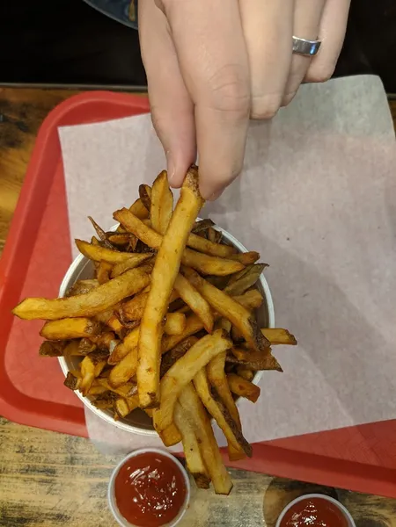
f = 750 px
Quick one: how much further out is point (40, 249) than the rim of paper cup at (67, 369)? approx. 81 mm
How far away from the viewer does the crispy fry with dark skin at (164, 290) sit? approx. 316 mm
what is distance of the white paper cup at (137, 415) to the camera approx. 368 mm
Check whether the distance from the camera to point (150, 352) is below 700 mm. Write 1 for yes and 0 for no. 1
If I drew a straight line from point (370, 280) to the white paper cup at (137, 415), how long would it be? approx. 157 mm
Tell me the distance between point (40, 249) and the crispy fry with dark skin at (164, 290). approx. 149 mm
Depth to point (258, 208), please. approx. 444 mm
